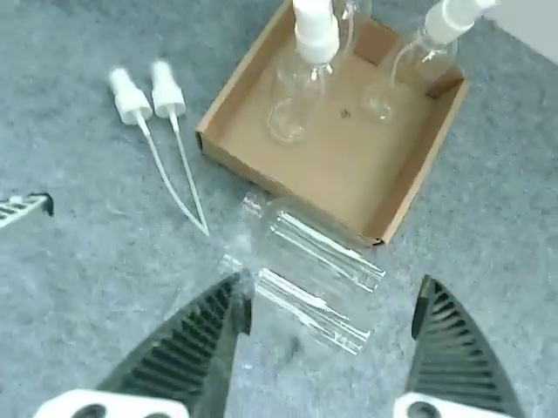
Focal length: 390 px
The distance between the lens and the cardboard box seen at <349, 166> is 32 centimeters.
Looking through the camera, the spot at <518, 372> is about 30 centimeters away.
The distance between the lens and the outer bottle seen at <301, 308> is 29 centimeters.
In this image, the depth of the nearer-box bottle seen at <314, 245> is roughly 30 centimeters.
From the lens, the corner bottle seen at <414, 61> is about 27 centimeters away.
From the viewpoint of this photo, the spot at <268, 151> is 31 centimeters away.
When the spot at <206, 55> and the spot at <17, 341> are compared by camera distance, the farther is the spot at <206, 55>.
